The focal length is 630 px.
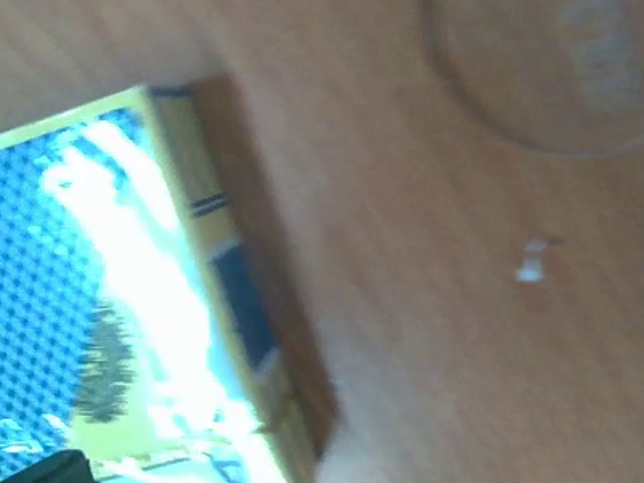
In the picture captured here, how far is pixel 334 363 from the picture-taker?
14.0cm

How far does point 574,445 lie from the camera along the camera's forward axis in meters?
0.14

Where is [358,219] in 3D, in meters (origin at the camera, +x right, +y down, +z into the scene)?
(0.008, -0.005, 0.132)

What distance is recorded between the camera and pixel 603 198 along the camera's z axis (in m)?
0.12

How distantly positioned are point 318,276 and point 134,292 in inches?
1.47

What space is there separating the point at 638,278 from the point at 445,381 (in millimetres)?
47

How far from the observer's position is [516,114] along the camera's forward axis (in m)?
0.12

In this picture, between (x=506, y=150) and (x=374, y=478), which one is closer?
(x=506, y=150)

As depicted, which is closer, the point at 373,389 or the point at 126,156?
the point at 126,156

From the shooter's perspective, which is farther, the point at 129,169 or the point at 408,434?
the point at 408,434

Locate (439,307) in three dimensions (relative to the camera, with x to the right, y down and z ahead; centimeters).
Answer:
(2.5, 1.4, 13.3)

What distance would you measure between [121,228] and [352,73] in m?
0.05

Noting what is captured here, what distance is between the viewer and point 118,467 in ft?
0.43

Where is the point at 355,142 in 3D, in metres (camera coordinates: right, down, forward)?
(0.007, -0.020, 0.129)

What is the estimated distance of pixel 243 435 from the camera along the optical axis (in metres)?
0.12

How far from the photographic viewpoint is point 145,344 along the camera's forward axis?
0.407 ft

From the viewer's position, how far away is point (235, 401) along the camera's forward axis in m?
0.12

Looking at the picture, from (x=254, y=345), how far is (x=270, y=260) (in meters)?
0.02

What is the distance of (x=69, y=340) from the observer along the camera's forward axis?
0.13 metres

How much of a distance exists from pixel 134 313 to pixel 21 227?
2.6 cm

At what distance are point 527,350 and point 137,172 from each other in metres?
0.09
